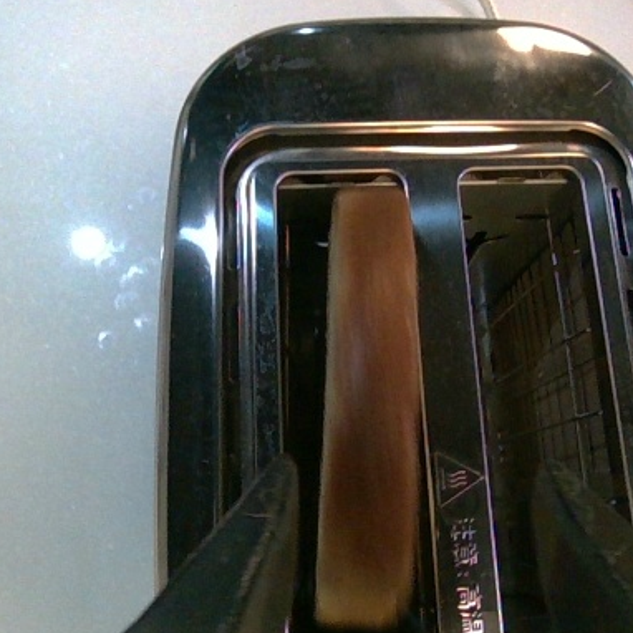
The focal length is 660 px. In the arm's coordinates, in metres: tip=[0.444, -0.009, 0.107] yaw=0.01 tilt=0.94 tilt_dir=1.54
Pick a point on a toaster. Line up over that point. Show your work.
Toaster: at (212, 159)
Going straight down, the gripper lands at: (381, 525)
Gap right in the image ≈ -0.049 m
Gap up in the image ≈ 0.100 m
Image right, in the arm's axes = (cos(yaw), sin(yaw)) = (cos(0.01), sin(0.01)) = (1.000, 0.010)
Image up, in the arm's axes = (-sin(yaw), cos(yaw)) = (-0.010, 1.000)
Move = gap right · image right + gap up · image up = -0.049 · (1.000, 0.010) + 0.100 · (-0.010, 1.000) = (-0.050, 0.100) m
Target = tip + move = (0.444, -0.009) + (-0.050, 0.100) = (0.394, 0.091) m
Distance to move = √((-0.050)² + 0.100²) = 0.112 m
Lined up to begin with (within 0.02 m)? 0.112 ≥ 0.02, so no
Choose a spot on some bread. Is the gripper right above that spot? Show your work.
Bread: at (368, 408)
Going straight down, the gripper lands at: (381, 525)
Gap right in the image ≈ -0.004 m
Gap up in the image ≈ 0.026 m
Image right, in the arm's axes = (cos(yaw), sin(yaw)) = (cos(0.01), sin(0.01)) = (1.000, 0.010)
Image up, in the arm's axes = (-sin(yaw), cos(yaw)) = (-0.010, 1.000)
Move = gap right · image right + gap up · image up = -0.004 · (1.000, 0.010) + 0.026 · (-0.010, 1.000) = (-0.004, 0.026) m
Target = tip + move = (0.444, -0.009) + (-0.004, 0.026) = (0.440, 0.017) m
Distance to move = √((-0.004)² + 0.026²) = 0.026 m
Lined up (within 0.02 m)? 0.026 ≥ 0.02, so no
